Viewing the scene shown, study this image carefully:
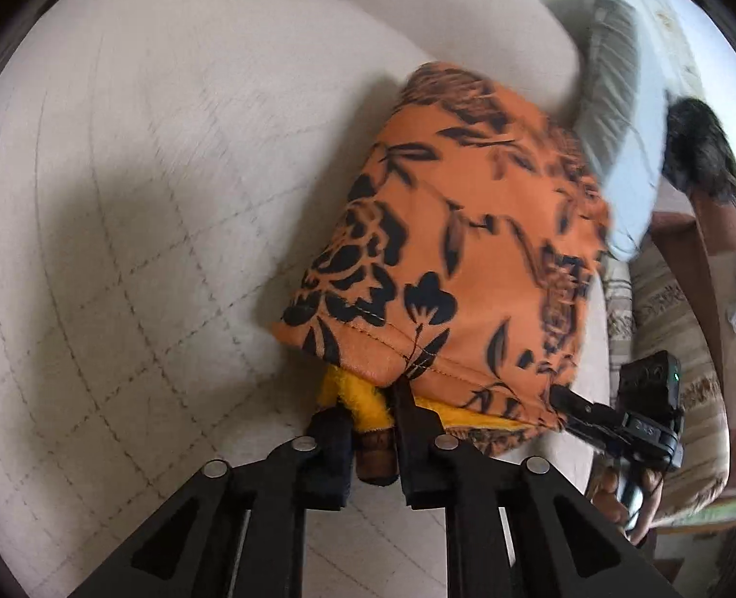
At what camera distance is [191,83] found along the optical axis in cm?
15.4

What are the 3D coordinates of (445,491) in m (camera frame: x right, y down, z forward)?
(0.021, 0.052, 0.067)

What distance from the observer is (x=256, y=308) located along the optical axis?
0.536ft

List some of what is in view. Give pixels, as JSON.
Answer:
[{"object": "orange floral garment", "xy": [466, 230]}, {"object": "striped cushion", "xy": [681, 334]}, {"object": "pale quilted bedspread", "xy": [142, 211]}]

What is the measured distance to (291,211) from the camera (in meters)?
0.188

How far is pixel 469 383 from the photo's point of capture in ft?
0.451

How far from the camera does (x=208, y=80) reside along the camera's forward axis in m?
0.163

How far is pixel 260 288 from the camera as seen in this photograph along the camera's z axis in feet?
0.548

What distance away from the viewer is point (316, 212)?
0.651ft

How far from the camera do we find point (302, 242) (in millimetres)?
188
